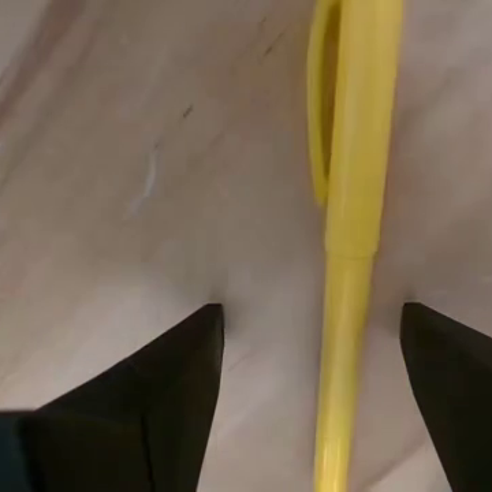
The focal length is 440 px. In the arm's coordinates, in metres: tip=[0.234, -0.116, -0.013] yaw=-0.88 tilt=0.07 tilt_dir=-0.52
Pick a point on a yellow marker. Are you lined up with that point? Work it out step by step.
Yellow marker: pixel (358, 25)
Spot straight below the gripper: (316, 327)
Error right in the image: about 0.005 m
Error up in the image: about 0.066 m
Image right, in the arm's axes = (cos(yaw), sin(yaw)) = (cos(-0.88), sin(-0.88)) = (0.637, -0.771)
Image up, in the arm's axes = (-sin(yaw), cos(yaw)) = (0.771, 0.637)
Move = error right * image right + error up * image up = 0.005 * (0.637, -0.771) + 0.066 * (0.771, 0.637) = (0.054, 0.038) m
New position = tip + move = (0.234, -0.116) + (0.054, 0.038) = (0.288, -0.078) m
Distance to move = sqrt(0.054^2 + 0.038^2) = 0.066 m
Lined up (within 0.02 m)? 0.066 >= 0.02, so no
